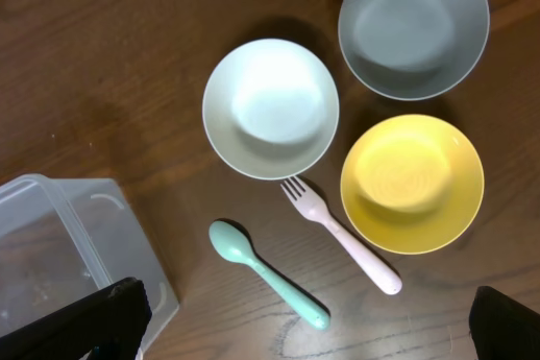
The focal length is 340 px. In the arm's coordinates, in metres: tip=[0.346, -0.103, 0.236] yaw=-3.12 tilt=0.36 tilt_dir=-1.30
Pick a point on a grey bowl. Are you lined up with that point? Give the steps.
Grey bowl: at (413, 41)
Going straight down, the gripper lands at: (328, 202)
Offset right in the picture ≈ 0.077 m
Offset up in the picture ≈ 0.153 m
Picture right, in the arm's axes = (cos(yaw), sin(yaw)) = (cos(-3.12), sin(-3.12)) = (-1.000, -0.022)
Picture up, in the arm's axes = (-sin(yaw), cos(yaw)) = (0.022, -1.000)
Move = offset right * picture right + offset up * picture up = 0.077 * (-1.000, -0.022) + 0.153 * (0.022, -1.000) = (-0.074, -0.155) m
New position = tip + move = (0.346, -0.103) + (-0.074, -0.155) = (0.272, -0.258) m
Distance to move = sqrt((-0.074)^2 + (-0.155)^2) = 0.172 m
Lined up (within 0.02 m)? 0.172 >= 0.02, so no
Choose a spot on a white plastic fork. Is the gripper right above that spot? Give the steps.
White plastic fork: at (305, 199)
Going straight down, the gripper lands at: (328, 202)
Offset right in the picture ≈ -0.023 m
Offset up in the picture ≈ 0.003 m
Picture right, in the arm's axes = (cos(yaw), sin(yaw)) = (cos(-3.12), sin(-3.12)) = (-1.000, -0.022)
Picture up, in the arm's axes = (-sin(yaw), cos(yaw)) = (0.022, -1.000)
Move = offset right * picture right + offset up * picture up = -0.023 * (-1.000, -0.022) + 0.003 * (0.022, -1.000) = (0.023, -0.002) m
New position = tip + move = (0.346, -0.103) + (0.023, -0.002) = (0.369, -0.105) m
Distance to move = sqrt(0.023^2 + (-0.002)^2) = 0.023 m
Lined up (within 0.02 m)? 0.023 >= 0.02, so no
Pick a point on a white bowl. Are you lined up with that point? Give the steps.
White bowl: at (271, 104)
Going straight down, the gripper lands at: (328, 202)
Offset right in the picture ≈ -0.057 m
Offset up in the picture ≈ 0.097 m
Picture right, in the arm's axes = (cos(yaw), sin(yaw)) = (cos(-3.12), sin(-3.12)) = (-1.000, -0.022)
Picture up, in the arm's axes = (-sin(yaw), cos(yaw)) = (0.022, -1.000)
Move = offset right * picture right + offset up * picture up = -0.057 * (-1.000, -0.022) + 0.097 * (0.022, -1.000) = (0.059, -0.096) m
New position = tip + move = (0.346, -0.103) + (0.059, -0.096) = (0.405, -0.199) m
Distance to move = sqrt(0.059^2 + (-0.096)^2) = 0.113 m
Lined up (within 0.02 m)? 0.113 >= 0.02, so no
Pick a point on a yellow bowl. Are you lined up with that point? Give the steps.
Yellow bowl: at (413, 171)
Going straight down, the gripper lands at: (328, 202)
Offset right in the picture ≈ 0.081 m
Offset up in the picture ≈ 0.031 m
Picture right, in the arm's axes = (cos(yaw), sin(yaw)) = (cos(-3.12), sin(-3.12)) = (-1.000, -0.022)
Picture up, in the arm's axes = (-sin(yaw), cos(yaw)) = (0.022, -1.000)
Move = offset right * picture right + offset up * picture up = 0.081 * (-1.000, -0.022) + 0.031 * (0.022, -1.000) = (-0.080, -0.033) m
New position = tip + move = (0.346, -0.103) + (-0.080, -0.033) = (0.266, -0.136) m
Distance to move = sqrt((-0.080)^2 + (-0.033)^2) = 0.087 m
Lined up (within 0.02 m)? 0.087 >= 0.02, so no
